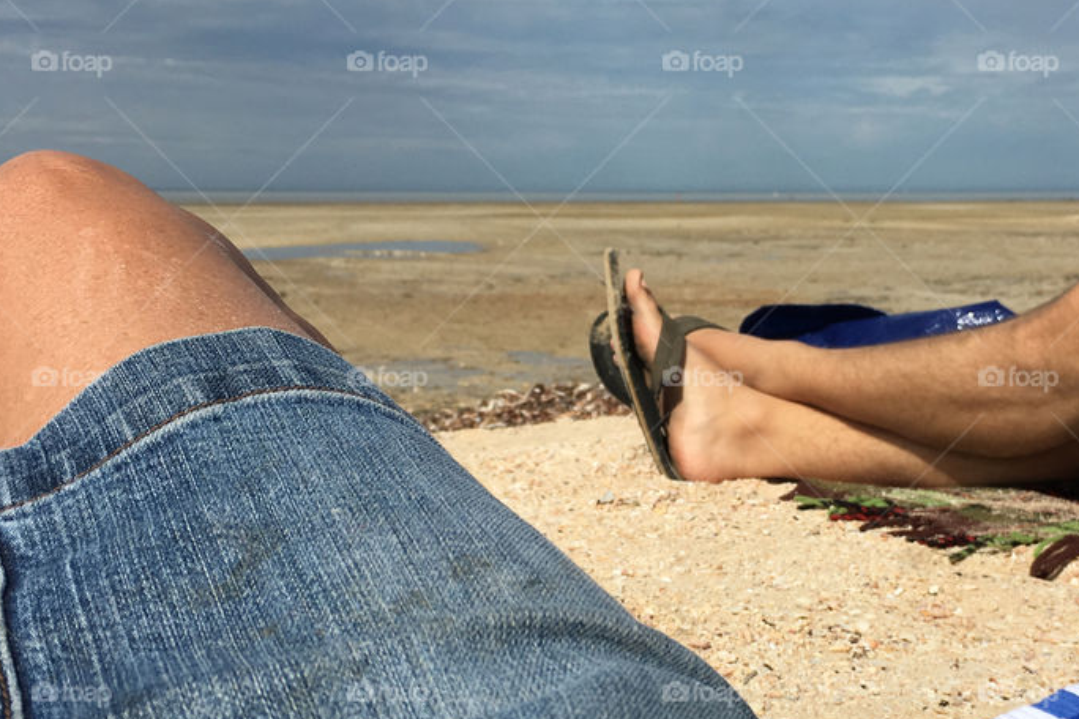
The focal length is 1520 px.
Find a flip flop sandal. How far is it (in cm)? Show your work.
Location: (636, 368)
Opposite edges: (612, 248), (674, 478)
Span in pixels = sqrt((674 - 612)^2 + (478 - 248)^2) = 238 px
Physical span: about 27.0 cm
Distance from the camera = focal length * physical span / span in pixels = 1520 * 27.0 / 238 = 172.4 cm
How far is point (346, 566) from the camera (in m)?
0.65
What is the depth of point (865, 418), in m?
1.59
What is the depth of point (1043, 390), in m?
1.45
